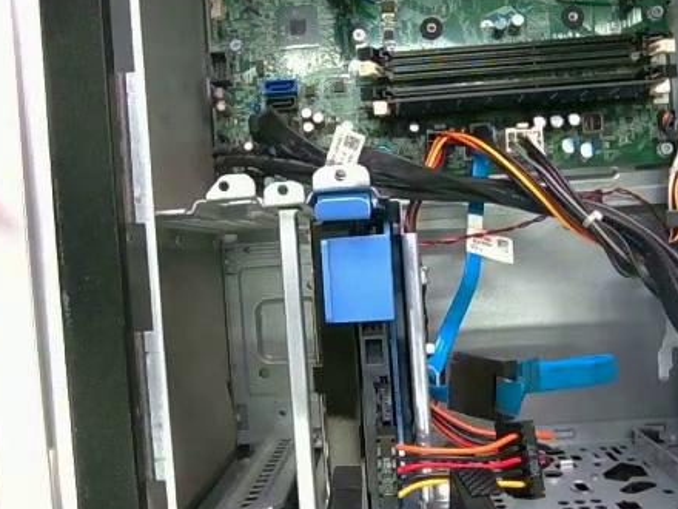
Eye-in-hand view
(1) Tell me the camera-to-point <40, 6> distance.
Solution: Roughly 17.8 centimeters from the viewpoint.
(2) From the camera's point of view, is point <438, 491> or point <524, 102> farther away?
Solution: Point <524, 102>.
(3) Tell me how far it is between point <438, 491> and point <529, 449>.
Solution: Just about 3.4 centimeters.
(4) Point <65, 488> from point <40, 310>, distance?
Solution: 10.5 centimeters
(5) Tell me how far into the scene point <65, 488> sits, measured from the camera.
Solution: 36.2 centimeters from the camera.
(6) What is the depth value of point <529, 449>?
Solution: Close to 19.3 centimeters.
